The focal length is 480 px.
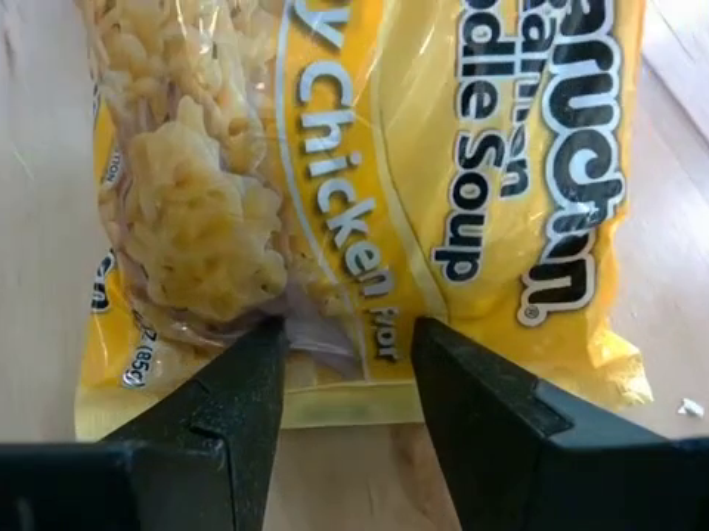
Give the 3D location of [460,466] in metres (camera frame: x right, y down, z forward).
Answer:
(0.018, 0.035, 0.085)

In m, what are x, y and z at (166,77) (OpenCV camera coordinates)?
(-0.031, -0.031, 0.077)

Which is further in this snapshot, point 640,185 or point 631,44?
point 640,185

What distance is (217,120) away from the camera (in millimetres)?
78

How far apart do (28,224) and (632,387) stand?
14.2cm

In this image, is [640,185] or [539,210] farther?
[640,185]

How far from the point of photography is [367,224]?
0.279 ft

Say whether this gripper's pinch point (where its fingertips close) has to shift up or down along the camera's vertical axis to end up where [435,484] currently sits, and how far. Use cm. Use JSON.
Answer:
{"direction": "down", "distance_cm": 2.9}

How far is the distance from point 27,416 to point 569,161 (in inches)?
4.71

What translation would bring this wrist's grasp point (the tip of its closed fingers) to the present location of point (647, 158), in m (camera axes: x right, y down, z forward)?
(0.080, -0.049, 0.030)

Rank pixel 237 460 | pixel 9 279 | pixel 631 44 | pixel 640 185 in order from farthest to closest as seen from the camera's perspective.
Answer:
1. pixel 640 185
2. pixel 9 279
3. pixel 631 44
4. pixel 237 460

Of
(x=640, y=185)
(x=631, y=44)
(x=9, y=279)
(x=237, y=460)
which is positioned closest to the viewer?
(x=237, y=460)

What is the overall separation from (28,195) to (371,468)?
0.106 metres

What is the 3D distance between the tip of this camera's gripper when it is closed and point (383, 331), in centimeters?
1.5

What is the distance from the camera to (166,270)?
85mm

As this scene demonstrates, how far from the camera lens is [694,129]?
14.5 cm

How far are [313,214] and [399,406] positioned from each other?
0.048 m

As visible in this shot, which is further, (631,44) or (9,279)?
(9,279)

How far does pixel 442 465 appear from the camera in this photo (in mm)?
94

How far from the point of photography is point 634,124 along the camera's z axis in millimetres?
143

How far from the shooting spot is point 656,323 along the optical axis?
125mm

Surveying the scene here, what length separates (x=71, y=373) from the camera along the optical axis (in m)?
0.102

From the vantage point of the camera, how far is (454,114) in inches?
3.17

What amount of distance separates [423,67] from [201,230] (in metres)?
0.046

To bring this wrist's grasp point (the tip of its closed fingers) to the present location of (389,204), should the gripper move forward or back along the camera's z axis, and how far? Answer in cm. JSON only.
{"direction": "back", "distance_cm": 2.6}

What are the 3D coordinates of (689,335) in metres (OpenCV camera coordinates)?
(0.083, 0.017, 0.125)
